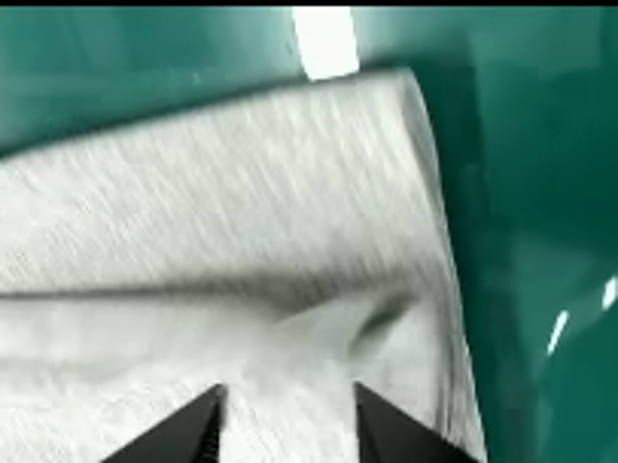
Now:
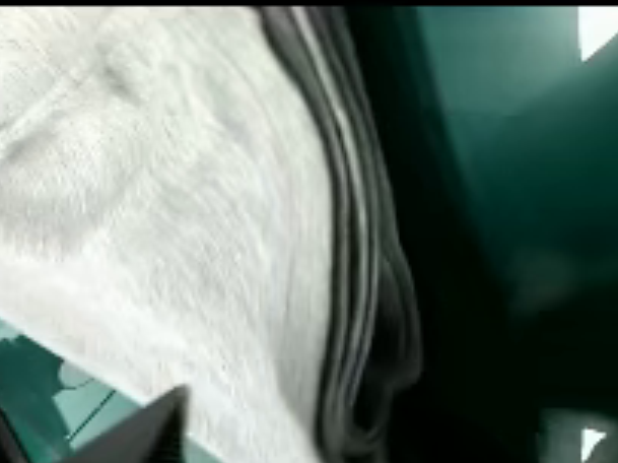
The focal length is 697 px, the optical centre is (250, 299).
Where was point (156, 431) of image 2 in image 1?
on the gripper
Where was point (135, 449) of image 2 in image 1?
on the gripper
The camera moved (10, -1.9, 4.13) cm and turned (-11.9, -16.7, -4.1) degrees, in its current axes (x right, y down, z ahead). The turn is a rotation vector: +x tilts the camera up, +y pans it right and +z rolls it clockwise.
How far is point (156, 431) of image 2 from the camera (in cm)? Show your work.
Match in image 1: it moves with the camera, so can't triangulate
Depth by eye ~ 13.5 cm
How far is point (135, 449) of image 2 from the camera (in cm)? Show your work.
Match in image 1: it moves with the camera, so can't triangulate
Depth by eye ~ 12.6 cm
